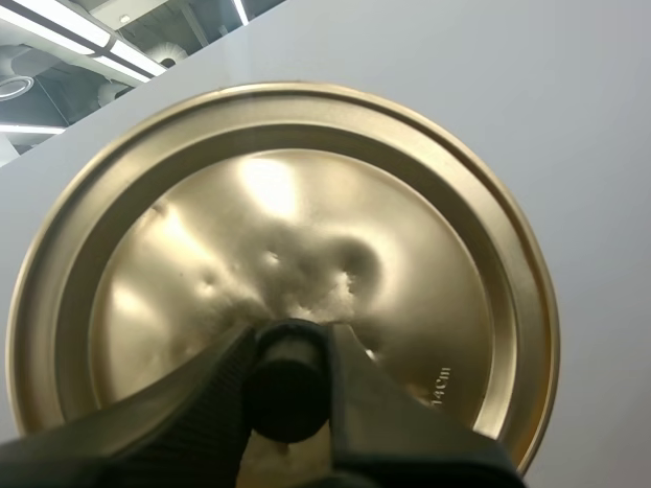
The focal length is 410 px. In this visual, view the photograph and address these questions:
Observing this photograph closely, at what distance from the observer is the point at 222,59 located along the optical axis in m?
0.400

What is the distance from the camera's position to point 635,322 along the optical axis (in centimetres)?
41.0

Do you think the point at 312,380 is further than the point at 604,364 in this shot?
No

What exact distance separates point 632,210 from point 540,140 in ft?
0.372

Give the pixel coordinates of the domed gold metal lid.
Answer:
[307, 223]

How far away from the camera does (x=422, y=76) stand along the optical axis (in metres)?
0.390

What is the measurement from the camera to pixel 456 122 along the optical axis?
0.387 metres

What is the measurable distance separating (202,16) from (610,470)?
1.567 meters

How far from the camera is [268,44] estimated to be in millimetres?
398

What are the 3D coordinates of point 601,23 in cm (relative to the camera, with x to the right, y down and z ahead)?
(26.9, -21.5, 38.4)

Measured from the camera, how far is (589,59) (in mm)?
383

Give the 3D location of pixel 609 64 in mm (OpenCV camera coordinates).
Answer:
(275, -174, 381)

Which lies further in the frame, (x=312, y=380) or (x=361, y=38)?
(x=361, y=38)

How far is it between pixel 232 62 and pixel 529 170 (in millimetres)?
307

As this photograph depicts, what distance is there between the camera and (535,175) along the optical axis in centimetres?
38.3

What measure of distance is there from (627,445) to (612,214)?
0.846ft

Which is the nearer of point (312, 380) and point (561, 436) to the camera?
point (312, 380)

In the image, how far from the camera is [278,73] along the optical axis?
0.395m
